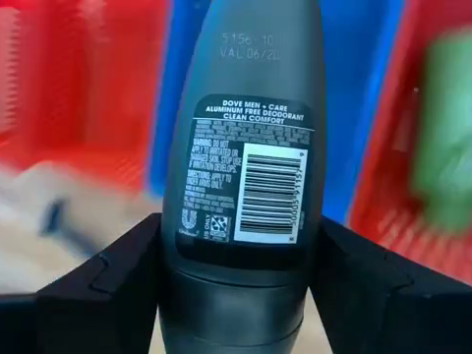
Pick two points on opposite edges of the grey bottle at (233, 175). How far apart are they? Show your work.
Physical size ≈ 4.0 cm
Edges: (169, 170), (323, 183)
Size in the image = √((323 - 169)² + (183 - 170)²) = 155 px
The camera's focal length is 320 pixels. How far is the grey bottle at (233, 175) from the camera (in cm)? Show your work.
Depth = focal length · physical size / size in the image = 320 · 4.0 / 155 = 8.3 cm
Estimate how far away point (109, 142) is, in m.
0.27
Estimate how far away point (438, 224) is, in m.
0.16
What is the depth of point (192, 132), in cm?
8.0
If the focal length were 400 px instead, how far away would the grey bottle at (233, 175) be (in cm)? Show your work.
Depth = focal length · physical size / size in the image = 400 · 4.0 / 155 = 10.3 cm
